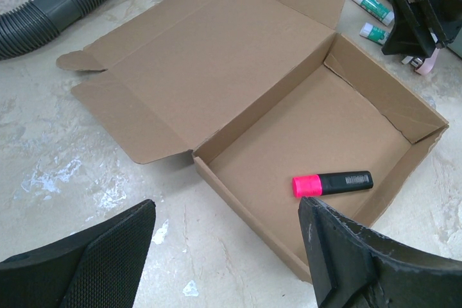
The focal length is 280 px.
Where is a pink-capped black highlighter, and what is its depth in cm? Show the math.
Pixel: (332, 183)
Edges: (331, 172), (333, 194)
Span in the image = √((333 - 331)² + (194 - 172)²) = 22 px
Real span ≈ 2.6 cm
Depth = focal length × real span / span in the image = 280 × 2.6 / 22 = 33.1 cm
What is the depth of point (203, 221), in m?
0.329
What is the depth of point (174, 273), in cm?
30.8
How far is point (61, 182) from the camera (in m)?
0.323
